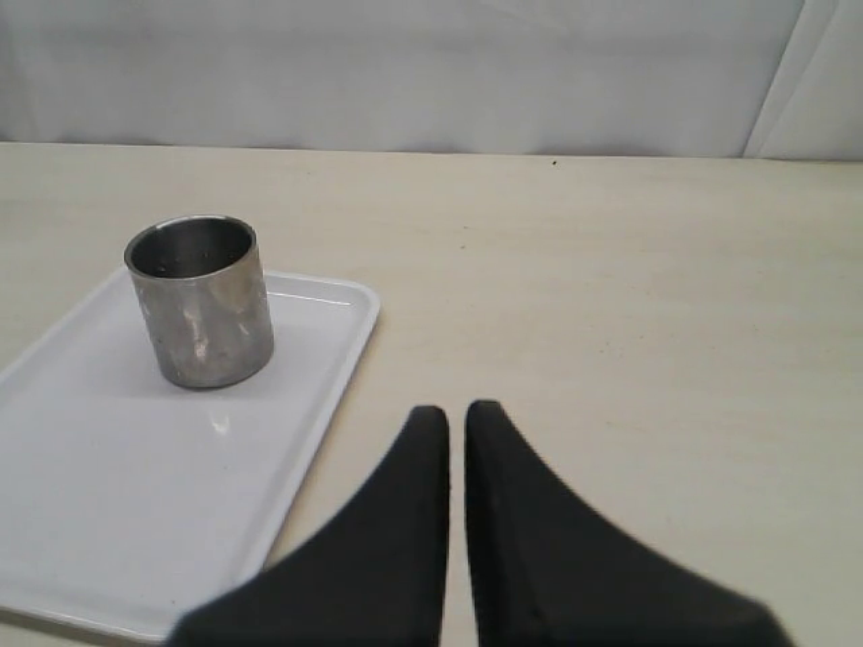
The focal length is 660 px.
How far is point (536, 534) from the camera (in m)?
0.07
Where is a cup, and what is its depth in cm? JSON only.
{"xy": [197, 301], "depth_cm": 36.1}
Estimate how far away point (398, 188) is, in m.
0.64
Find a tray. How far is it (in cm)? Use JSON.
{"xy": [123, 500], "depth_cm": 33.1}
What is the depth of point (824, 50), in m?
0.64
